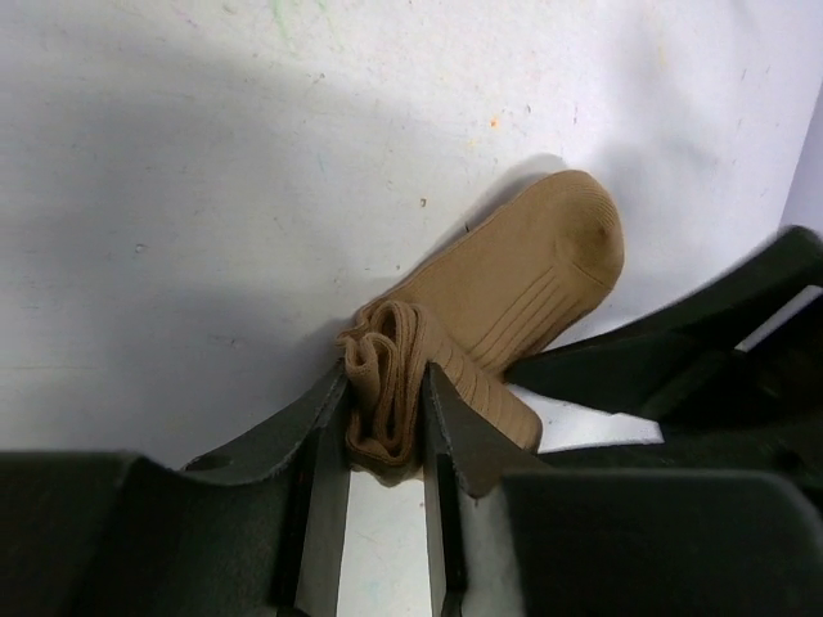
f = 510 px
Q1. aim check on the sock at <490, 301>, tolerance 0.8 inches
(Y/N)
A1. N.

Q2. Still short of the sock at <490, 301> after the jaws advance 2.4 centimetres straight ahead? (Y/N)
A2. Y.

